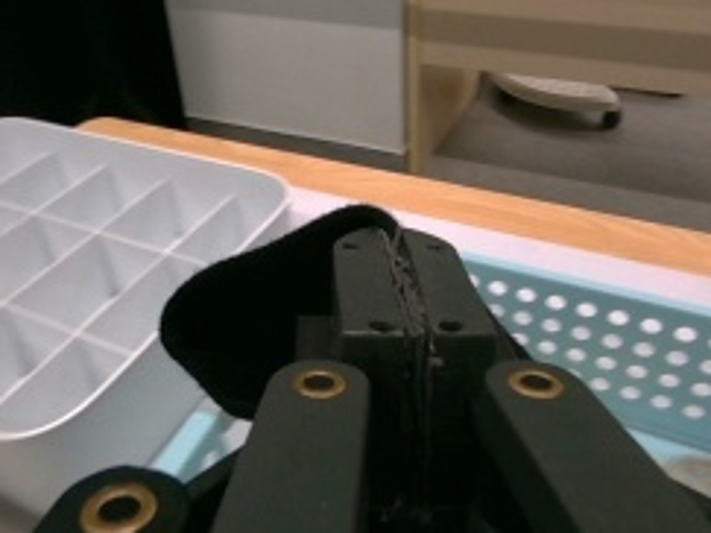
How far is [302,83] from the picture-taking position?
1695 millimetres

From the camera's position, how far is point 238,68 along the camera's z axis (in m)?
1.752

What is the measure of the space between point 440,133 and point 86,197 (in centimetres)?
146.1

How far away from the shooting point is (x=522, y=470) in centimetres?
6.3

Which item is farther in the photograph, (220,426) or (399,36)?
(399,36)

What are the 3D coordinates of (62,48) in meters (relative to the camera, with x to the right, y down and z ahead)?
(-0.681, -0.507, 1.429)

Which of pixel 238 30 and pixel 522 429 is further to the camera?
pixel 238 30

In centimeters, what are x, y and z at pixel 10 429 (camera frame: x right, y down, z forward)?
(-17.2, 8.1, 31.2)

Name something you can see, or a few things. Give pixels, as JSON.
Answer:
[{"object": "black cloth", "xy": [241, 314]}]

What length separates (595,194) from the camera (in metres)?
1.612

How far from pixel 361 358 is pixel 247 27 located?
1.730 m

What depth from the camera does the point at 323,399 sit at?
0.068 m

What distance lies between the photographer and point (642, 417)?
0.341 meters

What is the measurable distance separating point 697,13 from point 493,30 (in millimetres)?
411

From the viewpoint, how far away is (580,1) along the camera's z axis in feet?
4.378

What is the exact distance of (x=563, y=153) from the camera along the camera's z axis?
177.4cm

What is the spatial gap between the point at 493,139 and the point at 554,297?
1615 mm

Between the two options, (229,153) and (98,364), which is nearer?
(98,364)
